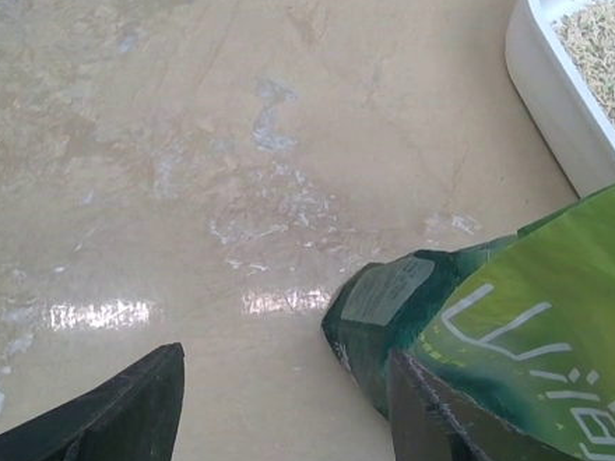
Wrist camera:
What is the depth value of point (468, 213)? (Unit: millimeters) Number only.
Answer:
417
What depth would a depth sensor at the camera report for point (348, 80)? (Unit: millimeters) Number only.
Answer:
428
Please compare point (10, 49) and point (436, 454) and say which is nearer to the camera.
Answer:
point (436, 454)
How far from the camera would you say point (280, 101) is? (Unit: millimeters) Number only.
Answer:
414
